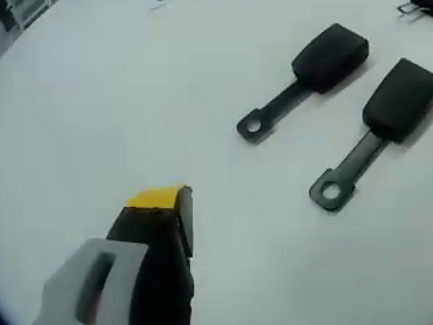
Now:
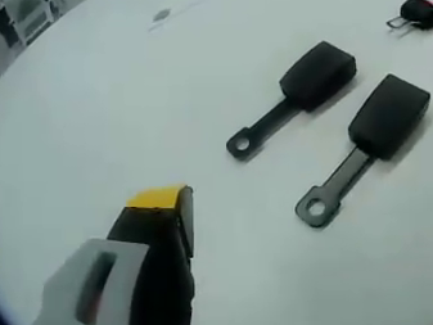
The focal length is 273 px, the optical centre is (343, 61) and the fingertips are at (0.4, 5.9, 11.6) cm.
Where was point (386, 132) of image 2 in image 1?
[400, 116]
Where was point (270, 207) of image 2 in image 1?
[282, 190]
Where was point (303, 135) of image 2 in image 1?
[316, 117]
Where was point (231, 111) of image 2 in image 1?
[241, 92]
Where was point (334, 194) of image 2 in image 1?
[349, 177]
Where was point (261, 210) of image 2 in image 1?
[273, 193]
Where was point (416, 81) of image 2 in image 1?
[429, 66]
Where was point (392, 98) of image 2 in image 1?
[406, 82]
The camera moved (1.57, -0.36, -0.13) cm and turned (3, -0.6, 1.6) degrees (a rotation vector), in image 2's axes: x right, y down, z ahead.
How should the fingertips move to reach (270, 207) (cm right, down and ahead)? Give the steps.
In image 1: (282, 190)
Lens distortion: too large to triangulate
Depth ≈ 18.7 cm
Right of the camera ≈ -5.7 cm
Down from the camera ≈ 11.4 cm
From the fingertips = (right, down, depth) − fingertips = (-5.7, 11.4, 18.7) − (0.4, 5.9, 11.6) = (-6.1, 5.5, 7.1) cm
Between the fingers? no
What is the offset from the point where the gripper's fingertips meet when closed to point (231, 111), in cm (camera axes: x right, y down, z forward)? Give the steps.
In image 1: (241, 92)
Lens distortion: too large to triangulate
Depth ≈ 25.7 cm
Right of the camera ≈ -11.3 cm
Down from the camera ≈ 5.0 cm
From the fingertips = (right, down, depth) − fingertips = (-11.3, 5.0, 25.7) − (0.4, 5.9, 11.6) = (-11.7, -0.9, 14.1) cm
Between the fingers? no
